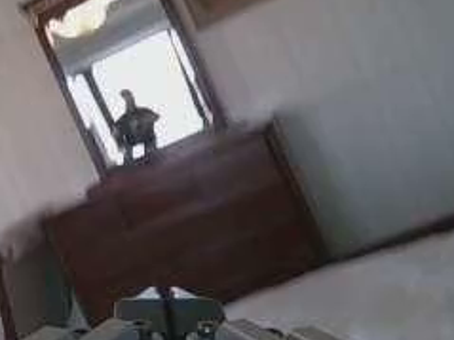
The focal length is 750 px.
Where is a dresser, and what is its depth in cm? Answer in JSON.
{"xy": [209, 219], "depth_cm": 324.1}
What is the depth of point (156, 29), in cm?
361.6
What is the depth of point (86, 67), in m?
3.71
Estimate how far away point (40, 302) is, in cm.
348.5
